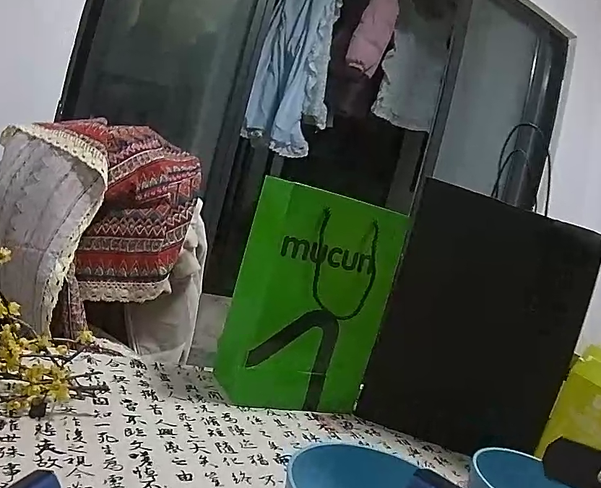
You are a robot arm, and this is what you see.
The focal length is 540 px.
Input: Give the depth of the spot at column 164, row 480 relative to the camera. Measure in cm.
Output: That's 43.0 cm.
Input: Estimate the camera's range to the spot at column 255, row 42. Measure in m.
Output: Approximately 2.093 m.
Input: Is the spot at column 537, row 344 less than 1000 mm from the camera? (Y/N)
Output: Y
